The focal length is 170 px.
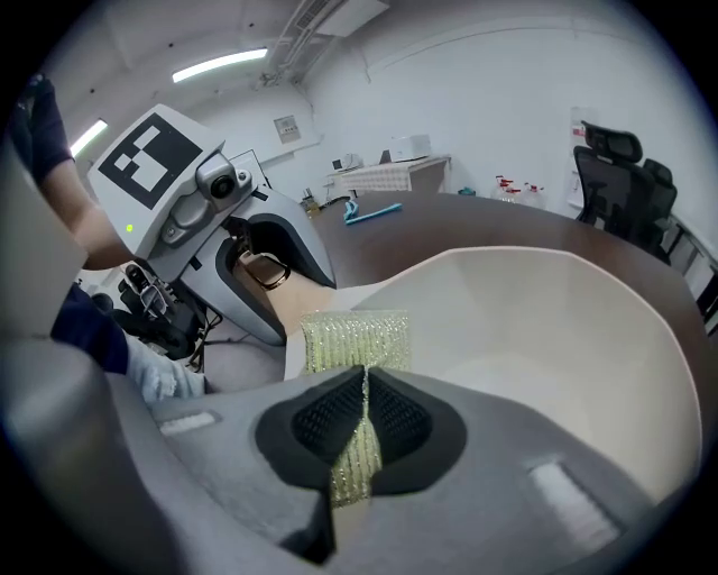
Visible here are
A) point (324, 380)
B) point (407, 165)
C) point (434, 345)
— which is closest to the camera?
point (324, 380)

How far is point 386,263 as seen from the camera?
31.9cm

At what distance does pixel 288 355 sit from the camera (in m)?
0.117

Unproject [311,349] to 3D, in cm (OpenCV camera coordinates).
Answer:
(-3.7, 4.9, 11.7)

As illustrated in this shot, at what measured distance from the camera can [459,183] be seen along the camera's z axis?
6.181 ft

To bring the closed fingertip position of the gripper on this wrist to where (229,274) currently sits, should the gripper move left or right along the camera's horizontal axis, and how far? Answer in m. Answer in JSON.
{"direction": "left", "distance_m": 0.089}

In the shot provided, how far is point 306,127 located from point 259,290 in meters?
4.377

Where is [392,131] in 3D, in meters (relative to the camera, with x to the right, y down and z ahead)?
(0.470, -2.307, 2.075)

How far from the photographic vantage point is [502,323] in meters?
0.141

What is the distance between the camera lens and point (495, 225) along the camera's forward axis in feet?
1.053

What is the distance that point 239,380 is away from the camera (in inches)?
7.95

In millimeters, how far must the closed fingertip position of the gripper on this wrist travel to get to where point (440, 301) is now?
96

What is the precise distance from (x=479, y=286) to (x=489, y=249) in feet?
0.117

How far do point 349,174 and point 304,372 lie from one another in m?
2.271

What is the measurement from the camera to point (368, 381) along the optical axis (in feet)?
0.331

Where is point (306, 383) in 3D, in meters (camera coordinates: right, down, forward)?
(-0.028, 0.052, 0.078)

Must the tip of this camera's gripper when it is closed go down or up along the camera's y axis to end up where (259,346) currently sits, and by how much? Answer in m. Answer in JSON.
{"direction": "down", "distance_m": 0.050}

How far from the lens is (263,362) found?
0.221 m

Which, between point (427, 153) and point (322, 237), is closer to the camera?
point (322, 237)

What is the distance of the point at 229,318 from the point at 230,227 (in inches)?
2.94

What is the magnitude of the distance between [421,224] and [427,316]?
326 millimetres

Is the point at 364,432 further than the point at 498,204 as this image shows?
No

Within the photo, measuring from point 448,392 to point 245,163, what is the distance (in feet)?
12.735

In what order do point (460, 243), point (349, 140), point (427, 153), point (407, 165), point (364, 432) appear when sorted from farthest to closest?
1. point (349, 140)
2. point (427, 153)
3. point (407, 165)
4. point (460, 243)
5. point (364, 432)

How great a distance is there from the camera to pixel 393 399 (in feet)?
0.250

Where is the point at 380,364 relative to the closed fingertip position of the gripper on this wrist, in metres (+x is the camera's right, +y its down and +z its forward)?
(0.021, 0.006, 0.009)

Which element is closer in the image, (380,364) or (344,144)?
(380,364)
